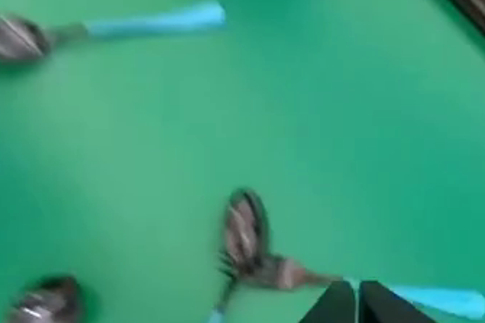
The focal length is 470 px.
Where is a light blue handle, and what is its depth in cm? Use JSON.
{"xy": [197, 18], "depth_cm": 39.3}
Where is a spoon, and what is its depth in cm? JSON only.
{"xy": [0, 38], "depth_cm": 33.3}
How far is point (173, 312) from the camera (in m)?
0.321
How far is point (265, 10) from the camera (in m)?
0.411
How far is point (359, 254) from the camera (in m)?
0.358
